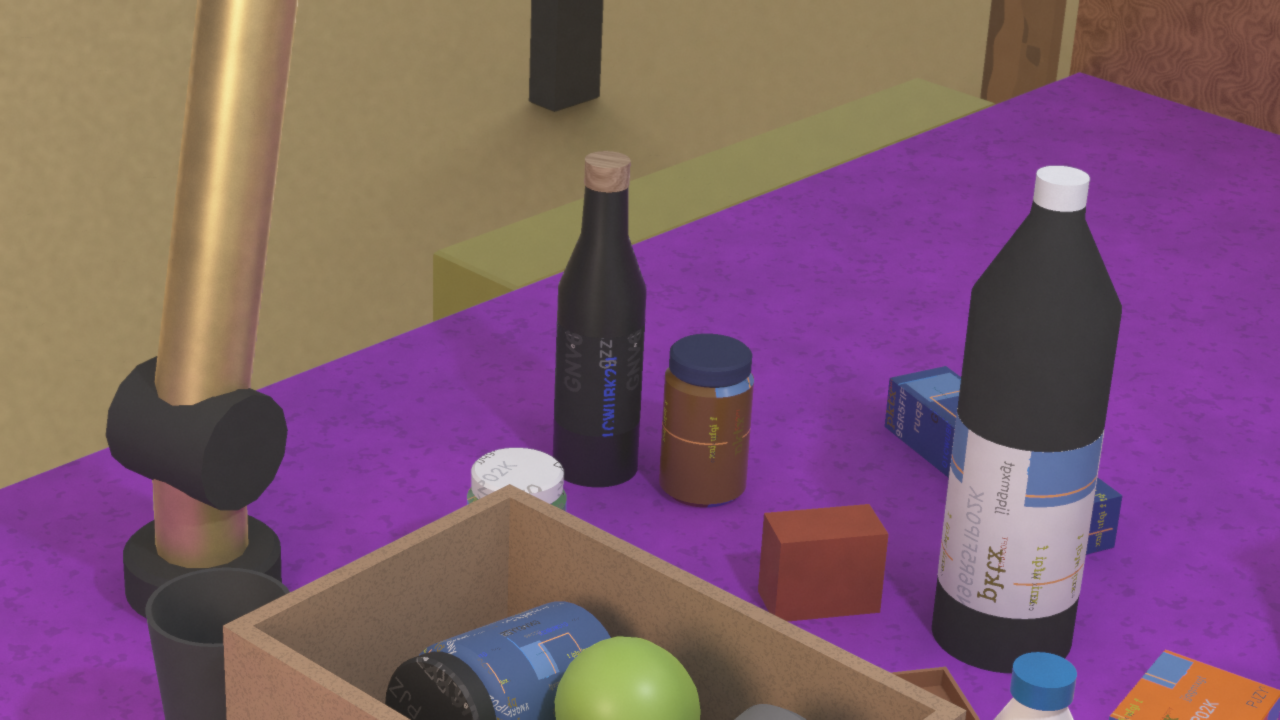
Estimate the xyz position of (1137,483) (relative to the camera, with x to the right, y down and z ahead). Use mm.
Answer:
(352, 87, 1669)

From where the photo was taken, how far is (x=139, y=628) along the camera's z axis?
4.752 ft

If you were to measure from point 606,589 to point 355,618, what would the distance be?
0.438 ft

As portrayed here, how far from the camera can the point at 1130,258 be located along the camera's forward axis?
2.024 m

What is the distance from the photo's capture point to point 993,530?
140.7cm

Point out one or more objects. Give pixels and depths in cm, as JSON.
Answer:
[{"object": "bottle", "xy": [1028, 436], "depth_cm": 137.4}, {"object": "jar", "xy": [706, 420], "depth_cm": 157.5}]

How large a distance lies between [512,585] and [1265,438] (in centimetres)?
69.5

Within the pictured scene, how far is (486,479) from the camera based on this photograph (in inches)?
56.49

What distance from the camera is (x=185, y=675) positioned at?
1.247 metres

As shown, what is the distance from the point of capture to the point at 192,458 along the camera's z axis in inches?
54.79

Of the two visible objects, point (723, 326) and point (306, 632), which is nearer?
point (306, 632)

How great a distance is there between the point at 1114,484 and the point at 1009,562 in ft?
0.920

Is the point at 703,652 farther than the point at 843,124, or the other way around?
the point at 843,124

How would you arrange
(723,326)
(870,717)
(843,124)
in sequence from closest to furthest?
(870,717), (723,326), (843,124)

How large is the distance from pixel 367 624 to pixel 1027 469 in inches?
16.14

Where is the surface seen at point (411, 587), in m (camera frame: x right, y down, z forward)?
(-0.119, 0.119, 1.234)

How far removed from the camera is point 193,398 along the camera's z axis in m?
1.401

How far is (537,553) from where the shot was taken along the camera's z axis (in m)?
1.273
